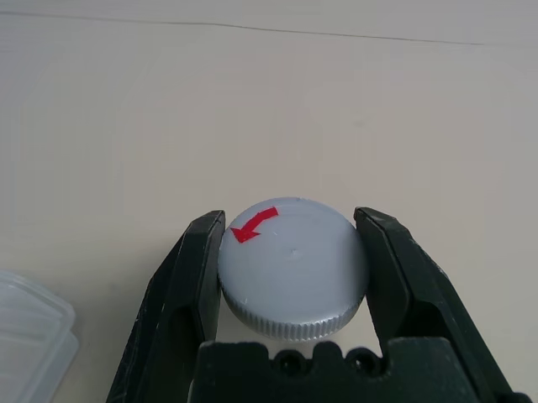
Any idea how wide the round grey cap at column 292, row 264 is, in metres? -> 0.048 m.
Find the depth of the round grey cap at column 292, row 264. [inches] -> 4.2 in.
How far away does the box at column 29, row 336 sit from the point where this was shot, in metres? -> 0.146 m.
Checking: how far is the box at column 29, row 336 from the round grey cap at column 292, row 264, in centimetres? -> 12.6 cm.
